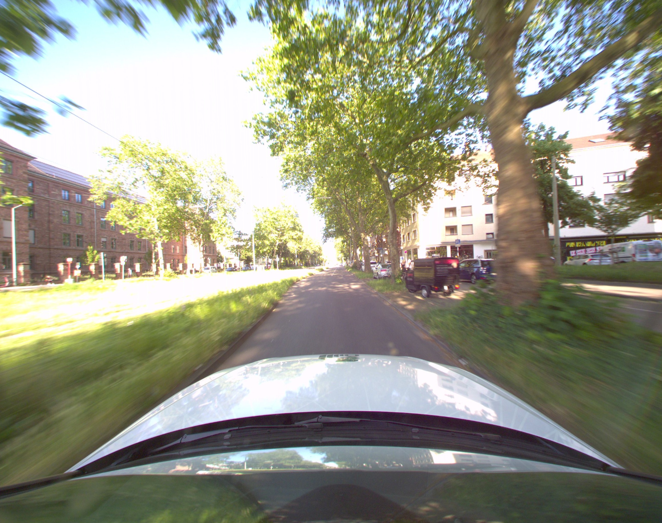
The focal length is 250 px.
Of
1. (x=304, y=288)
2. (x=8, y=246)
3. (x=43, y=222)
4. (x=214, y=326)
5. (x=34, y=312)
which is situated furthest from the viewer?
(x=43, y=222)

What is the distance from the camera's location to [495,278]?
4.65 m

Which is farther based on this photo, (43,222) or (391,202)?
(43,222)

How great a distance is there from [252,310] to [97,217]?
59.1 metres

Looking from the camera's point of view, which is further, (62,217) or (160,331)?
(62,217)

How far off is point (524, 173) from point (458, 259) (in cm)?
558

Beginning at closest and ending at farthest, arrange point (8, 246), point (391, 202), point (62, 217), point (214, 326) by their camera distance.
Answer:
point (214, 326), point (391, 202), point (8, 246), point (62, 217)

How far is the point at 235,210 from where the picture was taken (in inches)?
2062

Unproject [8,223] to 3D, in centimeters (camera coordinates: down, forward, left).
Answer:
(-431, 2988, 3946)

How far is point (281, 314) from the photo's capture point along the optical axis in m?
7.41

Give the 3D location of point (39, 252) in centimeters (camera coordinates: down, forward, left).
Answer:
(-105, 3736, 4464)

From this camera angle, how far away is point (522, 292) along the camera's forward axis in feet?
14.0

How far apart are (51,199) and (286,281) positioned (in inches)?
1908

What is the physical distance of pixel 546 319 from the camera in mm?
3596

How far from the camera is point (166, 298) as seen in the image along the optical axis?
432 inches

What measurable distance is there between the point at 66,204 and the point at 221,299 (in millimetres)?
52932

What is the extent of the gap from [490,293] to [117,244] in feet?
218

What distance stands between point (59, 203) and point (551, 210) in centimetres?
6739

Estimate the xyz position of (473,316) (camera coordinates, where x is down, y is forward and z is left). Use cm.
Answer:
(103, 459, -256)

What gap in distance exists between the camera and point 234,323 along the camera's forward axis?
16.2ft

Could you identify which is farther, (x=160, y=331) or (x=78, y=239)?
(x=78, y=239)

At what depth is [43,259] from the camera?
124ft

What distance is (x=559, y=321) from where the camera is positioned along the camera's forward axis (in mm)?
3503
